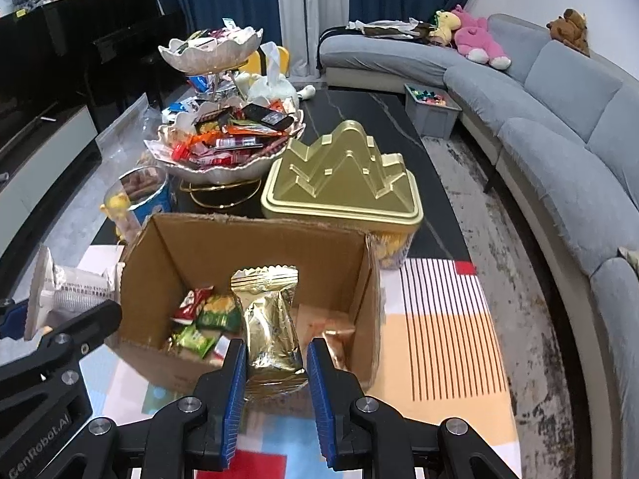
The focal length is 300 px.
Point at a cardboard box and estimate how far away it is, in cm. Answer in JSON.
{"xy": [180, 252], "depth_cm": 34.1}
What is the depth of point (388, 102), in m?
0.80
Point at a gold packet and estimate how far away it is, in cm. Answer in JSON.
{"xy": [263, 292], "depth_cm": 12.3}
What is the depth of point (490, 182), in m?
1.08
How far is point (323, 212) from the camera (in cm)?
35.3
